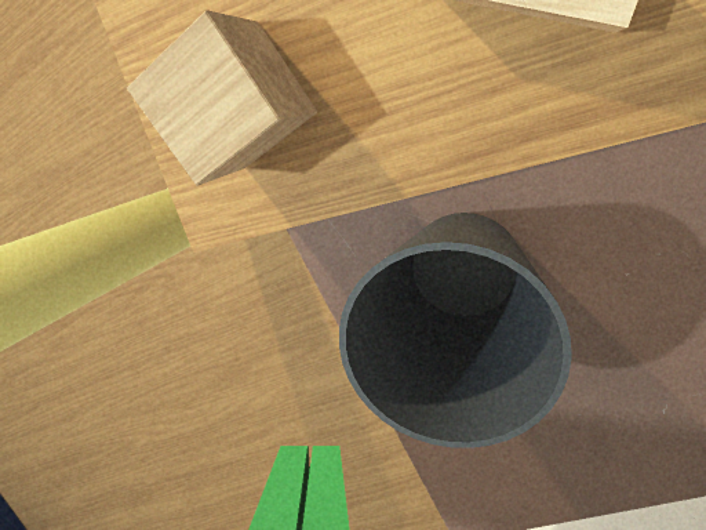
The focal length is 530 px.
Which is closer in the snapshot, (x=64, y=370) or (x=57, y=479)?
(x=64, y=370)

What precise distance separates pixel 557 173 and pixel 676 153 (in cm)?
5.5

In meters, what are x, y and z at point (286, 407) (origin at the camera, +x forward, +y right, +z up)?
(1.164, -0.148, -0.315)

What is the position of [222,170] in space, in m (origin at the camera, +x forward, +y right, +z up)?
(0.272, -0.067, 0.049)

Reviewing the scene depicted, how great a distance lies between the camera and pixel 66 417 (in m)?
1.353

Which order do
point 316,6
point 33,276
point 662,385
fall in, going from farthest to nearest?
point 33,276 → point 662,385 → point 316,6

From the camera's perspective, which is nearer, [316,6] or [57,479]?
[316,6]

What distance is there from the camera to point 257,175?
12.49 inches

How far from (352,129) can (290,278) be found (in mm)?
778

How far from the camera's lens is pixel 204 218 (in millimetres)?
336

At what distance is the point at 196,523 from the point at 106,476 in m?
0.270

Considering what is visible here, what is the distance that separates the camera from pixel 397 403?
0.780 feet

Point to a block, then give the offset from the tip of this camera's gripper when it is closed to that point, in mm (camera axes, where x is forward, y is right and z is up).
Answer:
(221,95), offset (136, -53, 121)

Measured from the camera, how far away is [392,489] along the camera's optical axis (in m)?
1.164

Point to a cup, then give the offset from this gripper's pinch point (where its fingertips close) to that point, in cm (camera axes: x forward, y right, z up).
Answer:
[455,337], offset (18.1, 6.5, 0.3)

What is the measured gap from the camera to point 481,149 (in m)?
0.280

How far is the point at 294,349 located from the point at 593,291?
2.862 ft

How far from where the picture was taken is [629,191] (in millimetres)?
269

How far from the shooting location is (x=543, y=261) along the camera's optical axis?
292 millimetres
